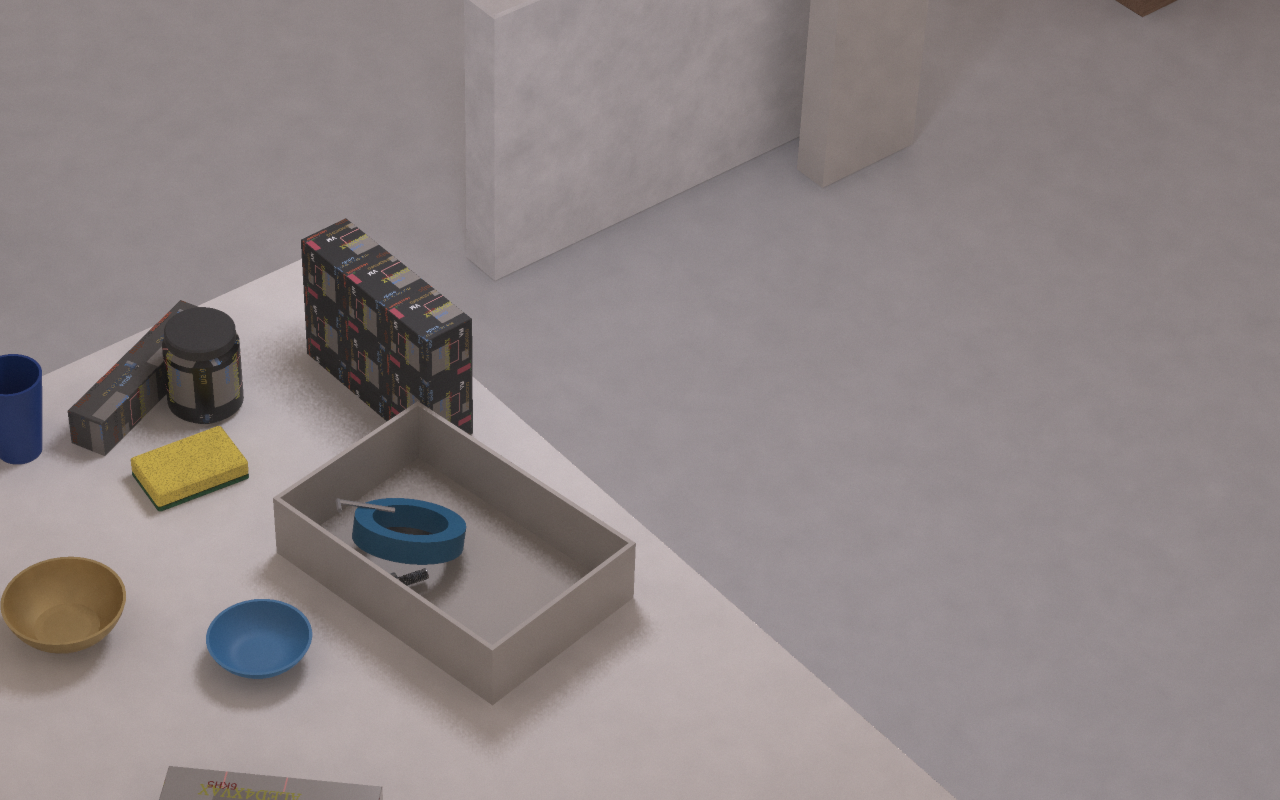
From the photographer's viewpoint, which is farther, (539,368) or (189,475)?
(539,368)

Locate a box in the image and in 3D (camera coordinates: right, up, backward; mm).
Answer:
[384, 328], at (-261, 73, -3066)

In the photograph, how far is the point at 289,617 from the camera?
9.535 feet

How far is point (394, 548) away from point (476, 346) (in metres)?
1.267

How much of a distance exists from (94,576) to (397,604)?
30.3 centimetres

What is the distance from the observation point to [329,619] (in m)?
2.932

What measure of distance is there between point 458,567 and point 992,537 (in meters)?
1.129

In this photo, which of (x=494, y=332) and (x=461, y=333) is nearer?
(x=461, y=333)

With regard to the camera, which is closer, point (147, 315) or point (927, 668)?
point (927, 668)

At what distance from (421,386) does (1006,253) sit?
5.005 feet

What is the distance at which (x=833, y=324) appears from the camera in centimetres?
423.4

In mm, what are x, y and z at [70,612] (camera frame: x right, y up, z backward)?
(-554, -207, -2923)

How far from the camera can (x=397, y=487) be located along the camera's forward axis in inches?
120.96

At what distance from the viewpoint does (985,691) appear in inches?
146.08

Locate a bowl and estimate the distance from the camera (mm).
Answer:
(259,638), 2905 mm

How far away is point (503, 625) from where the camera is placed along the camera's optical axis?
9.611ft

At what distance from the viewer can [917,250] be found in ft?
14.324

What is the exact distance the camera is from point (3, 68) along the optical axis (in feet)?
15.210

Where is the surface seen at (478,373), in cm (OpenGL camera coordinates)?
(-22.2, 3.6, -413.1)
